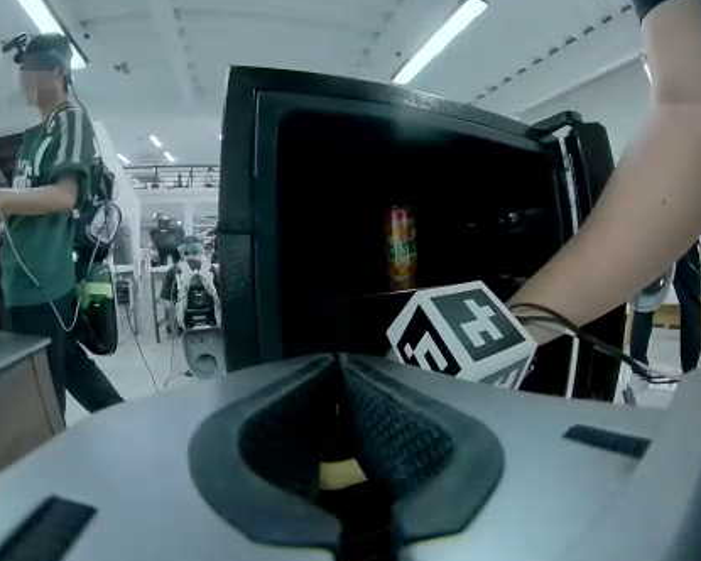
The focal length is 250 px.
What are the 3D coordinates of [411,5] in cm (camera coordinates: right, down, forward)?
(61.7, -250.2, 151.0)

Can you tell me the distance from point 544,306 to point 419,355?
149 mm

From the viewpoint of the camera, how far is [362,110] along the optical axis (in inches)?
7.16

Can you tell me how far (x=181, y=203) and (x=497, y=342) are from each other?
4.689 m

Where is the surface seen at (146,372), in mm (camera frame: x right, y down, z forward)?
(-2110, 1057, 2230)

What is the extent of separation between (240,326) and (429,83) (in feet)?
13.784

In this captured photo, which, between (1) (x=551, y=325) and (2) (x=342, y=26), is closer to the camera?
(1) (x=551, y=325)

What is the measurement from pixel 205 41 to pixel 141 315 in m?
3.750

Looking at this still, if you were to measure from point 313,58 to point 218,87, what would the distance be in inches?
56.06

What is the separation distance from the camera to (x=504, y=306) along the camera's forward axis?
19.8cm

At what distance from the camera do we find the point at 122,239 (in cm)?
297.8

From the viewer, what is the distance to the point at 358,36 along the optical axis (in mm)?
2013

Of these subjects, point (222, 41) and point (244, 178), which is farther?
point (222, 41)

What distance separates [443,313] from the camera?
0.187 meters

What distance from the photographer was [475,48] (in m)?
2.151

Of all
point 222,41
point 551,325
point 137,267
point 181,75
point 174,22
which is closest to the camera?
point 551,325

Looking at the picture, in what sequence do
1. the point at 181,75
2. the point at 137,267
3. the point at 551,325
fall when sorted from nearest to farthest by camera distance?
the point at 551,325
the point at 181,75
the point at 137,267

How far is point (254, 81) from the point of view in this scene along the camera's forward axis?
148 mm

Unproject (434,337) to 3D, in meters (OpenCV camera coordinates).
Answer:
(0.060, 0.042, 0.181)

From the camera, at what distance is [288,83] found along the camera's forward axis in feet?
0.515

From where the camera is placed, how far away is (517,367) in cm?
17.3

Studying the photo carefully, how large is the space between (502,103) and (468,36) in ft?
5.045
